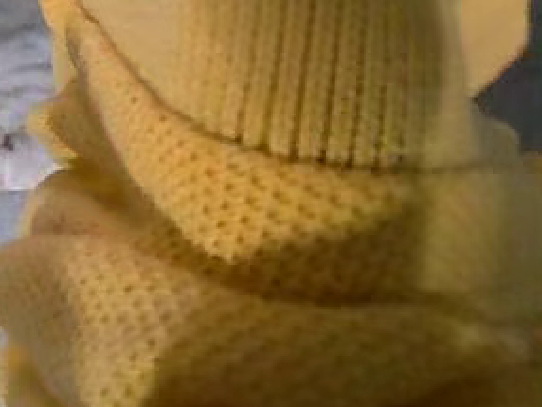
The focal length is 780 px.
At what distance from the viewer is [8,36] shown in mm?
784

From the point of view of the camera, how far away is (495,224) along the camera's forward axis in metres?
0.074

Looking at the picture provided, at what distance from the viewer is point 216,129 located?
0.213 feet

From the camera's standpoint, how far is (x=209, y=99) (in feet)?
0.211

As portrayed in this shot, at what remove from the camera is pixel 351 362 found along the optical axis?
7.8cm

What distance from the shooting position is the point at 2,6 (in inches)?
30.82
